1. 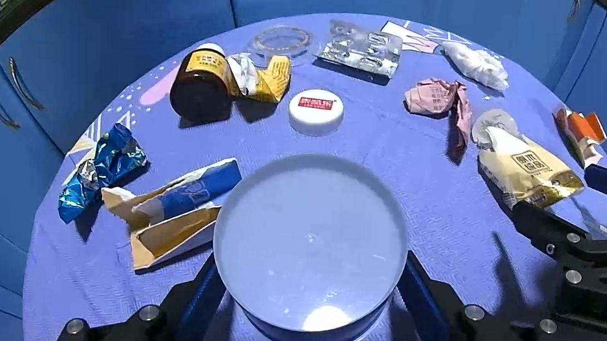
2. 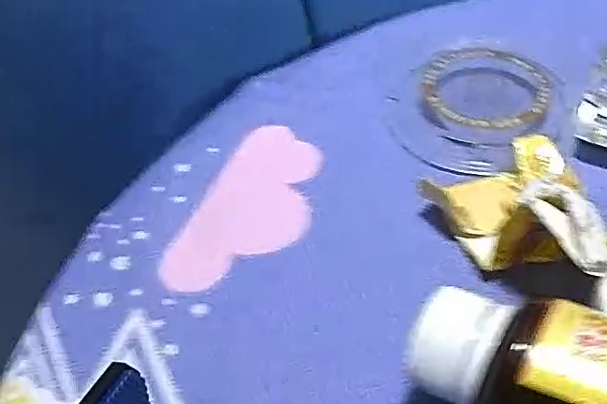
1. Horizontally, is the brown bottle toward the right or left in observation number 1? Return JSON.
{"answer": "left"}
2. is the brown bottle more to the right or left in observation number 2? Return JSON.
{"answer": "right"}
